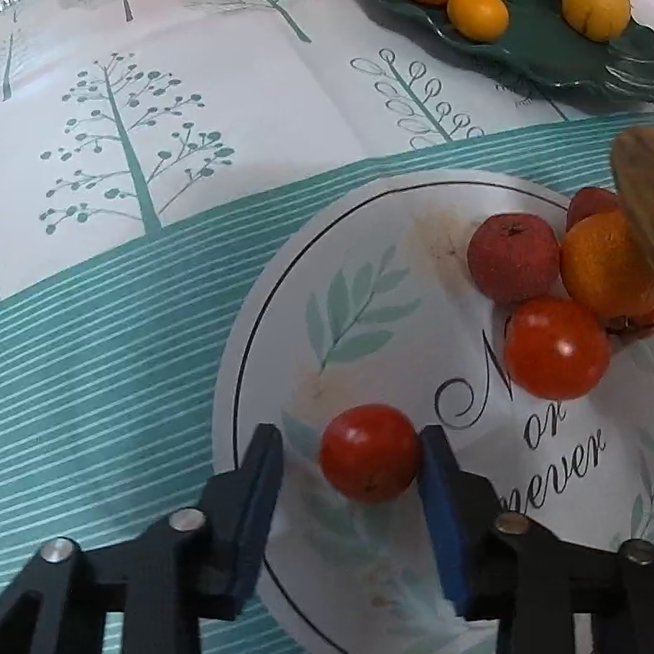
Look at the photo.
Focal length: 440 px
**Poking the dark red fruit near (514, 261) so it moves toward the image's vertical centre line: right or left side?
(1) right
(2) left**
(1) right

**From the camera's view, does putting your hand on the left side of the dark red fruit near (514, 261) and pushing move the dark red fruit near (514, 261) toward the red tomato near (371, 463)?
(1) no
(2) yes**
(1) no

**Viewed upside down, would the orange near (604, 272) look higher in the photo than the red tomato near (371, 463)?
(1) no
(2) yes**
(1) no

**If the orange near (604, 272) were knocked straight sideways toward the closer of the photo's left and right edges, which edge would it head for, left or right?
(1) right
(2) left**
(1) right

**If the orange near (604, 272) got shoved toward the red tomato near (371, 463), would it move to the right from the camera's view?
(1) yes
(2) no**
(2) no

